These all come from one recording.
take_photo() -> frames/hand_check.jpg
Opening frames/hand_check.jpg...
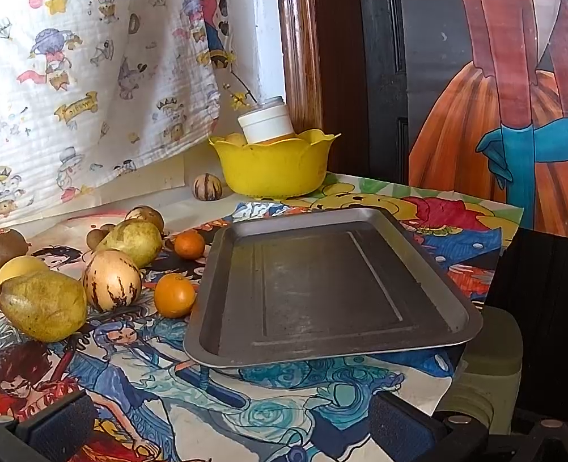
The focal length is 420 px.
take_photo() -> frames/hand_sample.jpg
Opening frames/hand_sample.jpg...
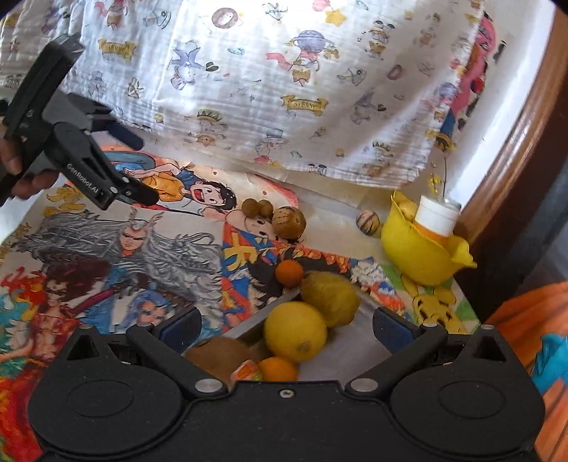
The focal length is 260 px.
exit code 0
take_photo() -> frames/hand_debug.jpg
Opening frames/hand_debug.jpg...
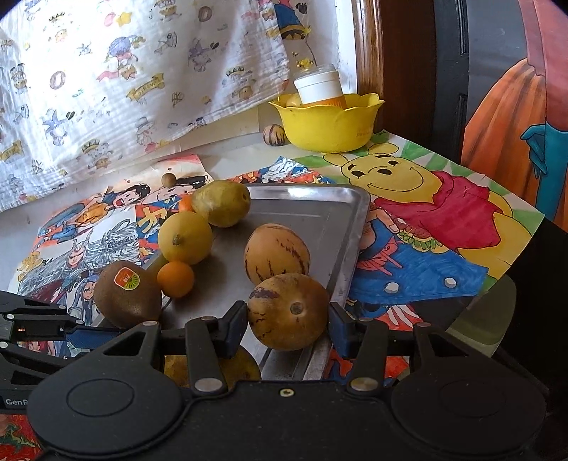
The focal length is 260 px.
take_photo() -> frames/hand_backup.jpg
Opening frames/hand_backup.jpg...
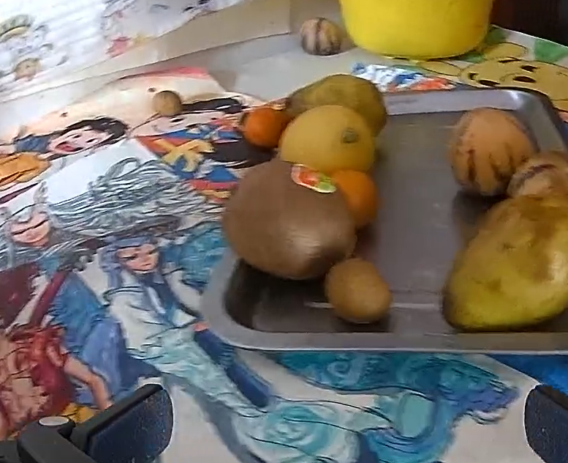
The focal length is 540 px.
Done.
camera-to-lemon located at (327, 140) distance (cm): 30.7
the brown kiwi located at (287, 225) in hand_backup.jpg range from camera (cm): 24.7
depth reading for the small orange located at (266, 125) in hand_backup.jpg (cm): 40.7
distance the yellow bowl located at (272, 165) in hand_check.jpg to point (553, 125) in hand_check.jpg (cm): 60.7
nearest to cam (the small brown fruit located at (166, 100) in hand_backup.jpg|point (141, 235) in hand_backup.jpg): point (141, 235) in hand_backup.jpg
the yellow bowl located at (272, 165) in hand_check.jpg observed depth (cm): 64.3
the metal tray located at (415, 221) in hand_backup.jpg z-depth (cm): 30.2
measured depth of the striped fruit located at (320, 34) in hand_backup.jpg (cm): 63.1
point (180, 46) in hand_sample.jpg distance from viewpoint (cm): 26.5
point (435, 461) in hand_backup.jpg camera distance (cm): 16.6
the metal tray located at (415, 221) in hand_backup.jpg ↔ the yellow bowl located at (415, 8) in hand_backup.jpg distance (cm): 32.7
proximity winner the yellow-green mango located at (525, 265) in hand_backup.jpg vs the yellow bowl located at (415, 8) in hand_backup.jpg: yellow-green mango
